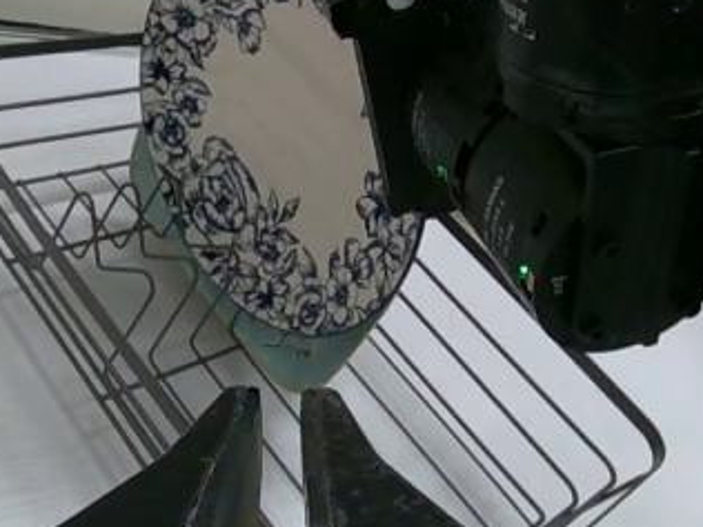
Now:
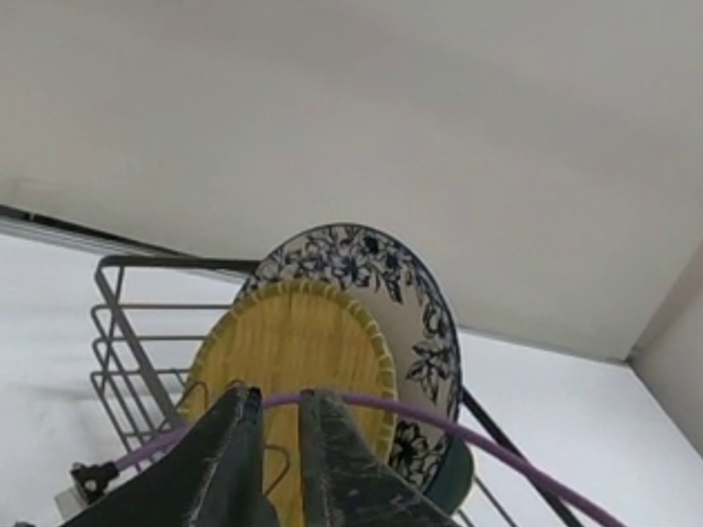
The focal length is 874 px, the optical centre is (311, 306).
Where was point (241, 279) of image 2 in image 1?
[129, 50]
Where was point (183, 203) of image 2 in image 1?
out of view
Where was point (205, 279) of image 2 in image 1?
[87, 49]
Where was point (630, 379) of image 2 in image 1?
hidden
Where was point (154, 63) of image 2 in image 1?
out of view
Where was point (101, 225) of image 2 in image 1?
out of view
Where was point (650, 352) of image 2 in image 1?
hidden
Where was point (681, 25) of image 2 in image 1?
out of view
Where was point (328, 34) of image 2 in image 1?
out of view
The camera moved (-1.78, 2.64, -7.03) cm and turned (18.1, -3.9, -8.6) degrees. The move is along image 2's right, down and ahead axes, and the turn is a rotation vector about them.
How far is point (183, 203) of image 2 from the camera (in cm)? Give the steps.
Match in image 1: out of view, so can't triangulate
Estimated depth ≈ 83.4 cm
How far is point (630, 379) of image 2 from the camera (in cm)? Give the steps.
Match in image 1: hidden, so can't triangulate
Estimated depth ≈ 108.1 cm
